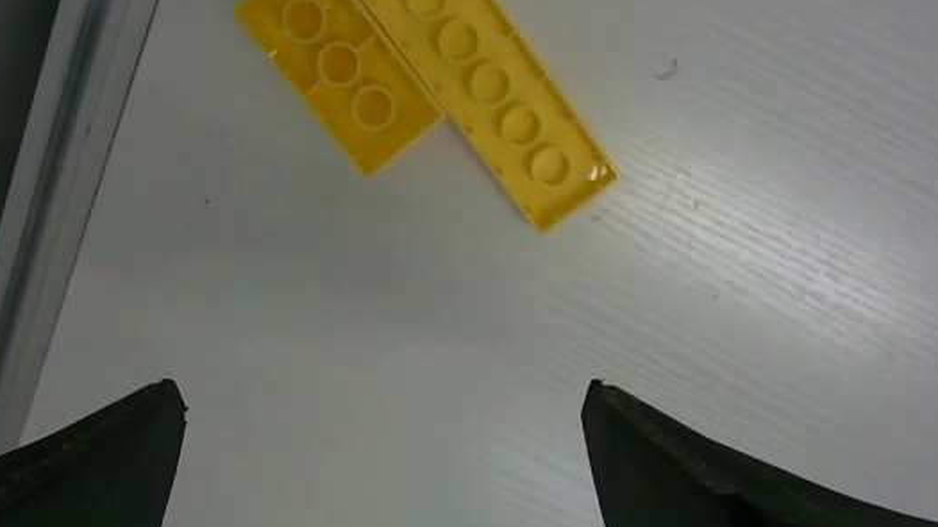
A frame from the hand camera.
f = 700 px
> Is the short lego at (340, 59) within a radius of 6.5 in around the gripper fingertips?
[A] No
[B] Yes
[B]
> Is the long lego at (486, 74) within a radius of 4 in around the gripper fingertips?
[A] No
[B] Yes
[A]
